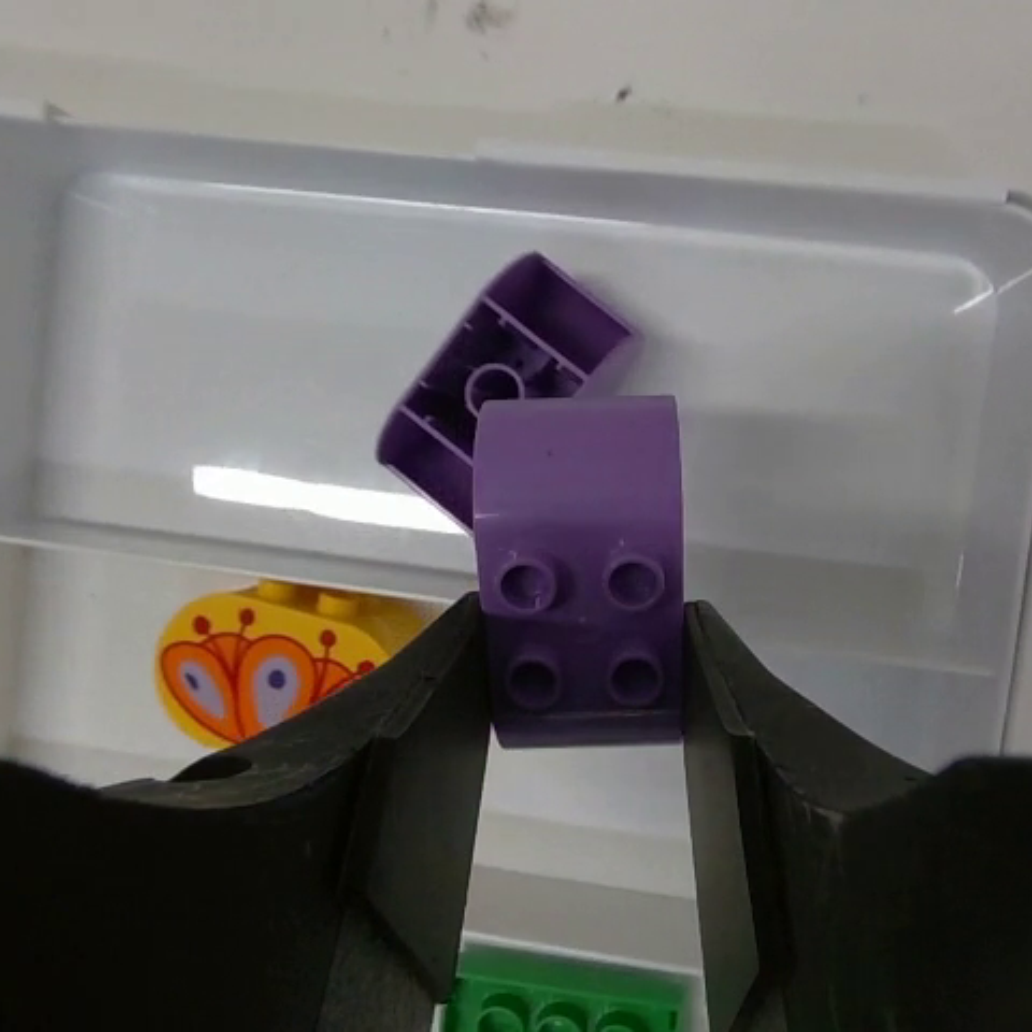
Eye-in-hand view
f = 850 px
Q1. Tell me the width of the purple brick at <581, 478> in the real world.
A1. 3.1 centimeters.

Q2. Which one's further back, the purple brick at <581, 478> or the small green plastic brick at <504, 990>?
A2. The small green plastic brick.

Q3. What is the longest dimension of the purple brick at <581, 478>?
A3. 5.6 centimeters.

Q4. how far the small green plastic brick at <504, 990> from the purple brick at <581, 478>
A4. 16.4 centimeters.

